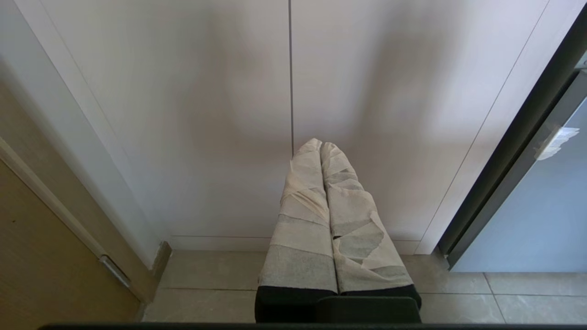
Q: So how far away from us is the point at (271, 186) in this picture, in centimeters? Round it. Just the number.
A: 88
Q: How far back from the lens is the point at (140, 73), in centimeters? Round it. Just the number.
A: 62
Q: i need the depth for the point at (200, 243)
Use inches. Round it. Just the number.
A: 43
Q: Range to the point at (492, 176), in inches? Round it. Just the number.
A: 33
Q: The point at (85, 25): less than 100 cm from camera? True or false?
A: true
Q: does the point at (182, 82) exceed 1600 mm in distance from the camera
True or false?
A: false
